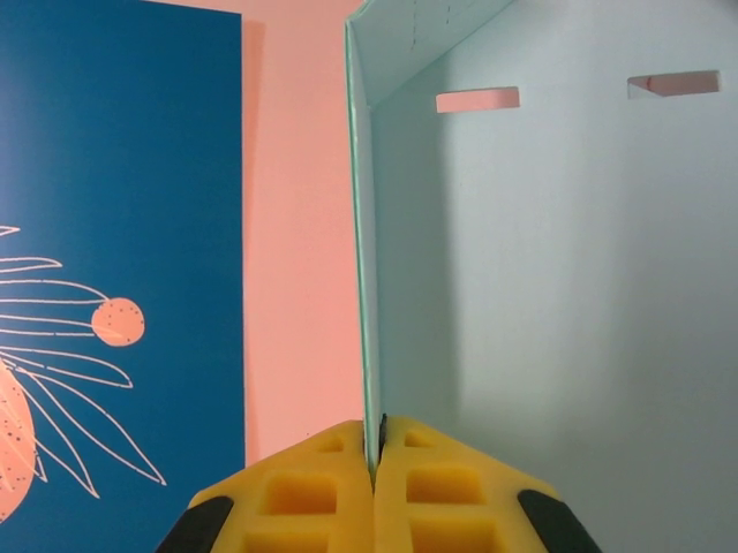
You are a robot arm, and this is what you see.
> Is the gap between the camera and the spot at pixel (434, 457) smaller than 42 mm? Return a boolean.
False
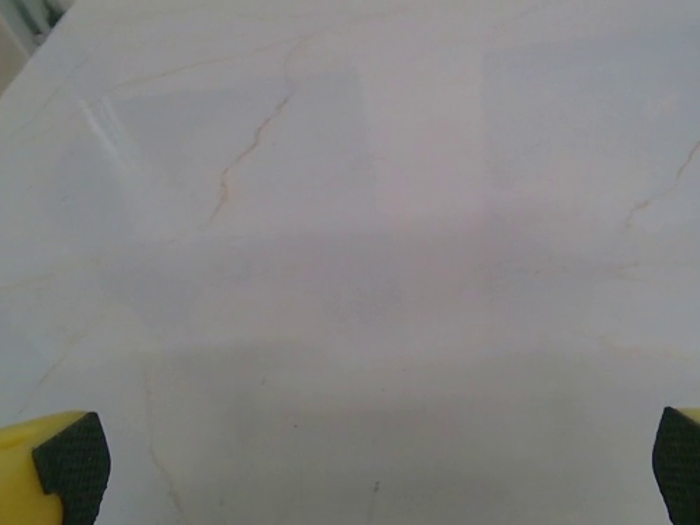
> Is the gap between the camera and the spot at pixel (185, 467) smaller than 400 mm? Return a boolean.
True
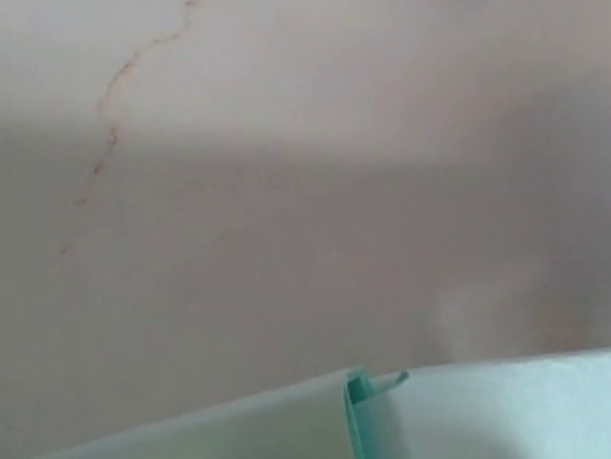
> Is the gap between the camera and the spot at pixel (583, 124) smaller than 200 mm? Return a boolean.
False
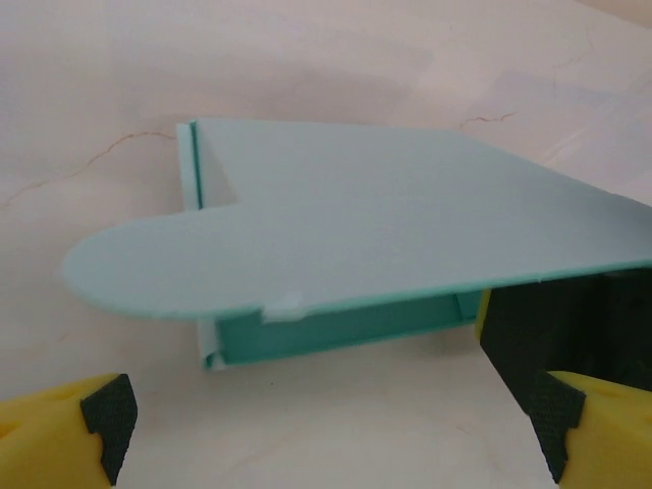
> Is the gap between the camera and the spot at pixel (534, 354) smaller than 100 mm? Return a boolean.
False
